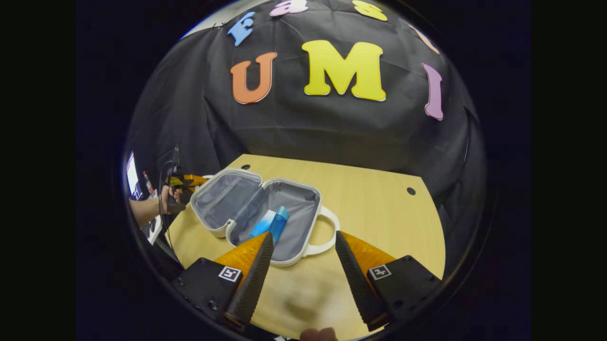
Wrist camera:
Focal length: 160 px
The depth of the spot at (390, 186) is 612 mm.
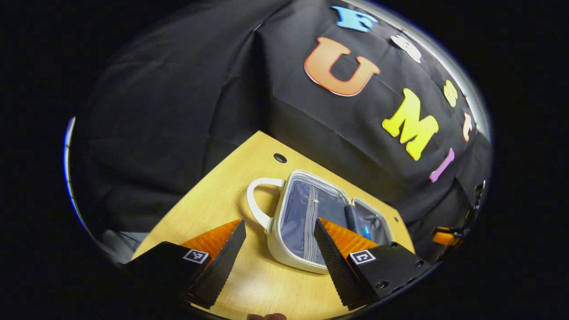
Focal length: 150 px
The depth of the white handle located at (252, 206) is 201 mm.
